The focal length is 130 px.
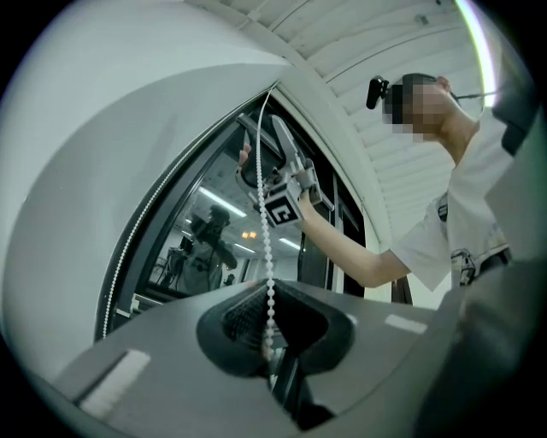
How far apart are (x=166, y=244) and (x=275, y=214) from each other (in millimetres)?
260

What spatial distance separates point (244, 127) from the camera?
0.487 meters

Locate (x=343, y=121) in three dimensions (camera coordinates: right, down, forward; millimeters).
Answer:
(663, -918, 976)

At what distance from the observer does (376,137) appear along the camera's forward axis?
1081 mm

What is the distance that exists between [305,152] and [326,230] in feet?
3.696

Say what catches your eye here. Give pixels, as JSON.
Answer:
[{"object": "bead chain", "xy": [267, 256]}]

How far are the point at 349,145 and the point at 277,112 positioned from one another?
767 mm

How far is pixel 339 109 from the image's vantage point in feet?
3.044

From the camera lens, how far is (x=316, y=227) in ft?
0.811

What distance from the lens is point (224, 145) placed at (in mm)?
392

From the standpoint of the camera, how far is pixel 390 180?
1459 mm

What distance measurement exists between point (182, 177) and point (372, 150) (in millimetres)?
1838

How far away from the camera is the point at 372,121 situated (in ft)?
3.184

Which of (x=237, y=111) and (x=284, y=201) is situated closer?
(x=284, y=201)

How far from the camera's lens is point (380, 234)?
222.6 cm

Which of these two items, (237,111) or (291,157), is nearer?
(291,157)

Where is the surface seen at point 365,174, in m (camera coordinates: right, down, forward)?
(1.101, -0.508, 1.321)

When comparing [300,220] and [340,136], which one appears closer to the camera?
[300,220]
